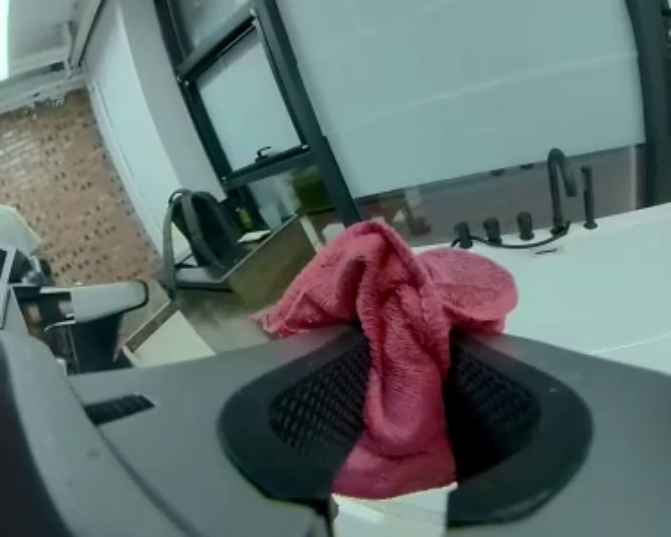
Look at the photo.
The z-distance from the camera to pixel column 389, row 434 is 107 millimetres.
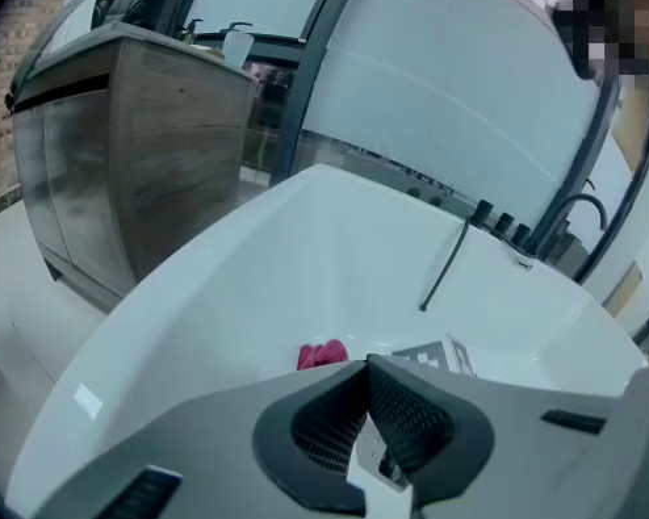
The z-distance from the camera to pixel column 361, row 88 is 666 millimetres.
